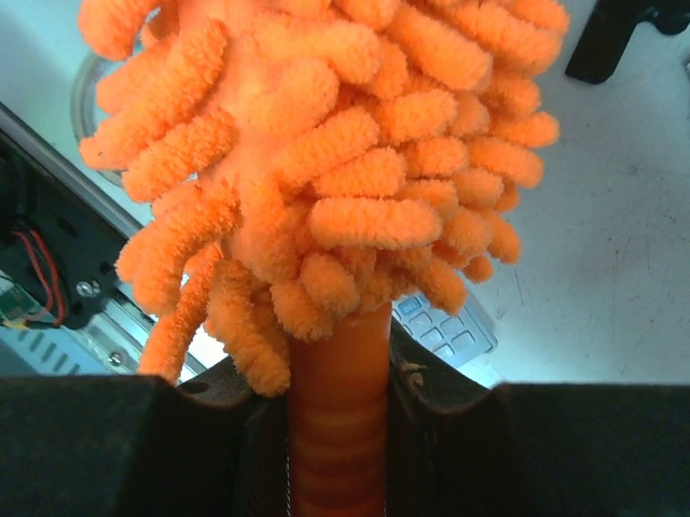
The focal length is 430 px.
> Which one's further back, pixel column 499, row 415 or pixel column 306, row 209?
Pixel column 306, row 209, I'd say.
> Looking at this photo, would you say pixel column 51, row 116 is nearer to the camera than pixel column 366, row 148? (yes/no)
no
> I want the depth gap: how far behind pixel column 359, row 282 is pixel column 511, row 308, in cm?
16.5 cm more distance.
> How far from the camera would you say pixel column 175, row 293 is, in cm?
Looks like 7.2 cm.
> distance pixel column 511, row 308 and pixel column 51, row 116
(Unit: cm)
About 30.7 cm apart.
